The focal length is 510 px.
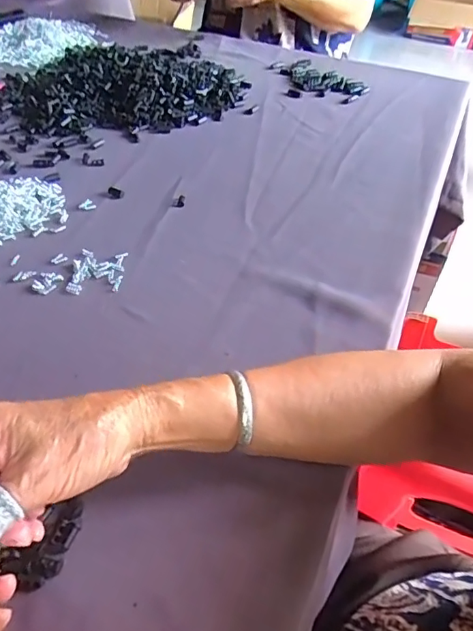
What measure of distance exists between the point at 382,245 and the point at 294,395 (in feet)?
0.936

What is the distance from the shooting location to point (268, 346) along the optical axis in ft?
1.456

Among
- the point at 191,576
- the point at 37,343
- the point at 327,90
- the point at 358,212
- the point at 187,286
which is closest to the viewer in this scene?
the point at 191,576

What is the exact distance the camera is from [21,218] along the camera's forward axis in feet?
1.772

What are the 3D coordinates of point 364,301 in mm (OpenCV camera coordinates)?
(123, -14, 493)

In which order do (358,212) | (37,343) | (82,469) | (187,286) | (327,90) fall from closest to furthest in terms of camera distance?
1. (82,469)
2. (37,343)
3. (187,286)
4. (358,212)
5. (327,90)

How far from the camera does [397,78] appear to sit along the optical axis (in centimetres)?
86.7

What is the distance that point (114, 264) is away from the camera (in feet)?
1.660

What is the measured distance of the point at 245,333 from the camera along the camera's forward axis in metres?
0.455

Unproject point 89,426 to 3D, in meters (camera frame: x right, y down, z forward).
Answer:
(-0.081, 0.060, 0.277)

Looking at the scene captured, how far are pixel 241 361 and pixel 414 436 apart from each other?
0.150 metres

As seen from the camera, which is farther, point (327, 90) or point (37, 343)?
point (327, 90)

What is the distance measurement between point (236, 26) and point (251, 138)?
444mm

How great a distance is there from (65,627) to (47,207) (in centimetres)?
41.9

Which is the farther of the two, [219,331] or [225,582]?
[219,331]

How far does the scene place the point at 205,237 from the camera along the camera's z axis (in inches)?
21.50

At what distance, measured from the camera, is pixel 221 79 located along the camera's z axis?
0.780m

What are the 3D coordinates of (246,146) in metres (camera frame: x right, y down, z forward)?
(0.013, -0.233, 0.695)

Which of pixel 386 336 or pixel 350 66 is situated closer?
pixel 386 336

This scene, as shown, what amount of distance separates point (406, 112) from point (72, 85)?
506mm

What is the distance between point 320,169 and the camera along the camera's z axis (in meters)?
0.664

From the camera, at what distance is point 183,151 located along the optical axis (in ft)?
2.162

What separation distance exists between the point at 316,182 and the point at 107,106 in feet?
1.063
